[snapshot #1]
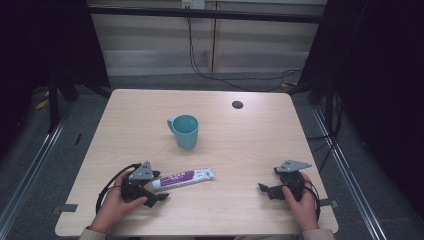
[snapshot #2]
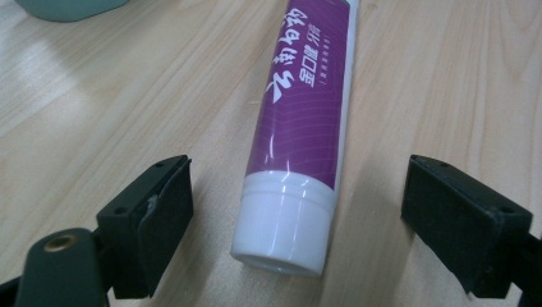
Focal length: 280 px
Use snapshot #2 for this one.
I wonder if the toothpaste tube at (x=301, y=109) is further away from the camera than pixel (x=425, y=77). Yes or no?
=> no
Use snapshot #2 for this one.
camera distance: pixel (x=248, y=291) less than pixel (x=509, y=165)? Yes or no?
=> yes
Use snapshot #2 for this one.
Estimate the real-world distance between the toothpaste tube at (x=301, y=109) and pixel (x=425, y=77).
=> About 8.3 centimetres, straight-line.
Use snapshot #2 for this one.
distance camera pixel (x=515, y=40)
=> Approximately 15.0 centimetres.
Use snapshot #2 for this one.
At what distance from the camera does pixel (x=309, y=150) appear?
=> It's about 8.6 centimetres away.
